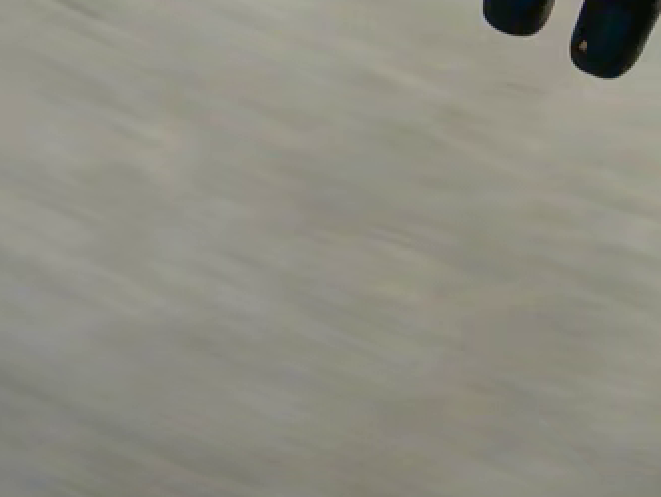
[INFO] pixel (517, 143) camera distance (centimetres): 79.0
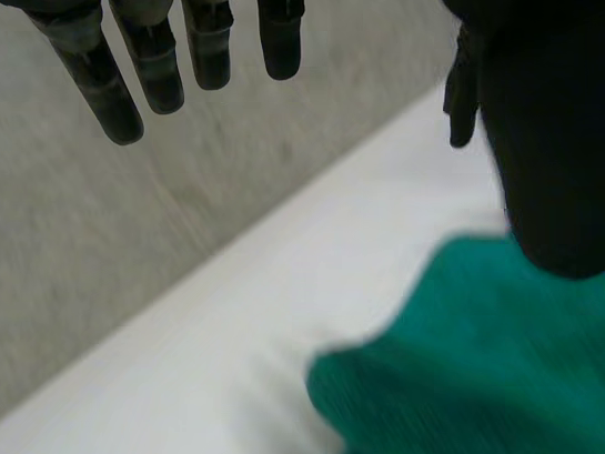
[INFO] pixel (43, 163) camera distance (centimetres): 59.2
